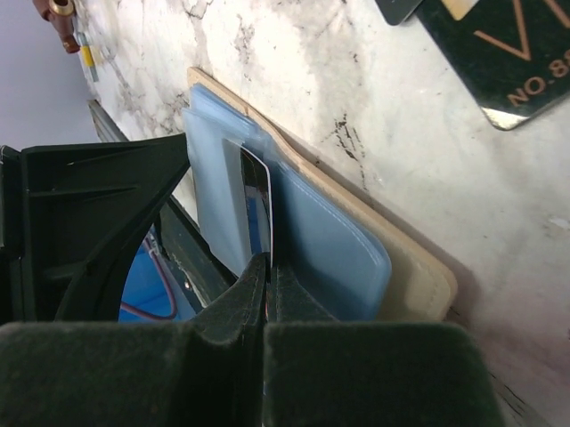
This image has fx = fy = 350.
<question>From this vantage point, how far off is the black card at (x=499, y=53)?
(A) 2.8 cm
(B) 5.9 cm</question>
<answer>(B) 5.9 cm</answer>
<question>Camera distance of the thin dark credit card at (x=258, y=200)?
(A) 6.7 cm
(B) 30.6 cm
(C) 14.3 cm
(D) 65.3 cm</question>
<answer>(C) 14.3 cm</answer>
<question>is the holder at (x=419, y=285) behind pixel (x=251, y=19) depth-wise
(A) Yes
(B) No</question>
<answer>(B) No</answer>
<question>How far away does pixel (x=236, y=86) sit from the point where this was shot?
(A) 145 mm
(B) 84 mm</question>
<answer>(A) 145 mm</answer>
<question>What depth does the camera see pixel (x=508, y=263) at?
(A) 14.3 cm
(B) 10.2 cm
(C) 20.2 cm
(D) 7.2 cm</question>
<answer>(D) 7.2 cm</answer>
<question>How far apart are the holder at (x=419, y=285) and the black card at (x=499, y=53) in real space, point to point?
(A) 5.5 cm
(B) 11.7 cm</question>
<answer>(A) 5.5 cm</answer>
